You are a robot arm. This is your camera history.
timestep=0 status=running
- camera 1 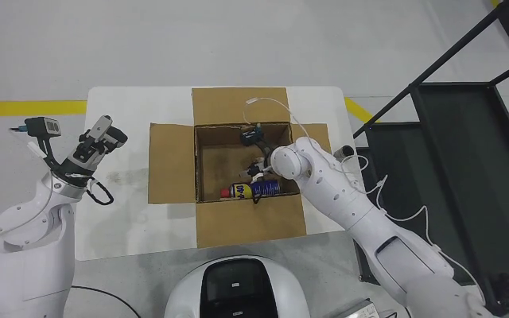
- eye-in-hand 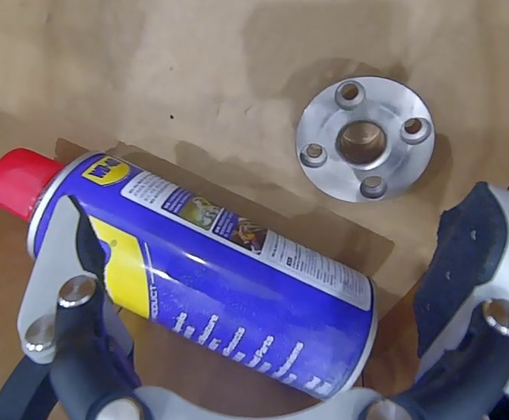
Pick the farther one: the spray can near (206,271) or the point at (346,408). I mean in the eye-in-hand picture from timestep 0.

the spray can near (206,271)

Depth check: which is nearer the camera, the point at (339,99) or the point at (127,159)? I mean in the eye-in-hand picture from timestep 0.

the point at (339,99)

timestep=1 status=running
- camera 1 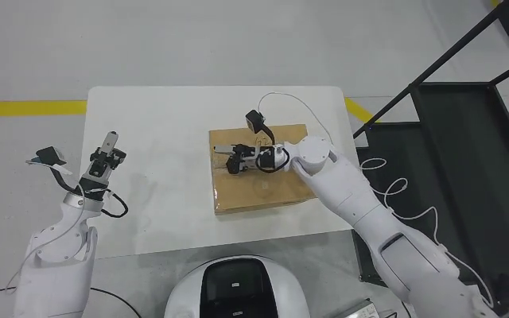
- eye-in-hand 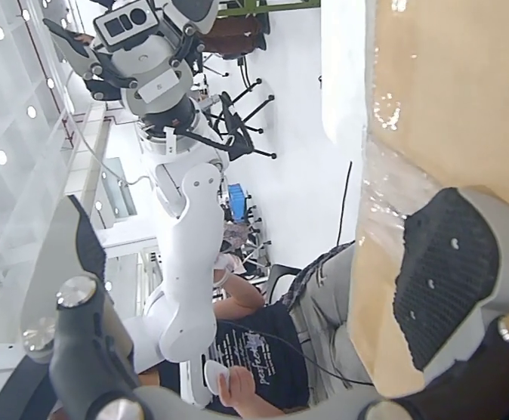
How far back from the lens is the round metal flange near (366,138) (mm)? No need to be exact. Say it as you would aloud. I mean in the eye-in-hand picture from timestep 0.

one hundred forty-seven millimetres

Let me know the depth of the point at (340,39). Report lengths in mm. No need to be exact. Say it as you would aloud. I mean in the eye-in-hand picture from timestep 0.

one hundred forty-six millimetres

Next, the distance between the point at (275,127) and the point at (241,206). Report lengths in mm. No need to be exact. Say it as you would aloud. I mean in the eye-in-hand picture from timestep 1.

one thousand four hundred thirty-six millimetres

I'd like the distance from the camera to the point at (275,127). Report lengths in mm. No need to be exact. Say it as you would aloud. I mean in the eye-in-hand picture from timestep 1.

three thousand eighty-two millimetres

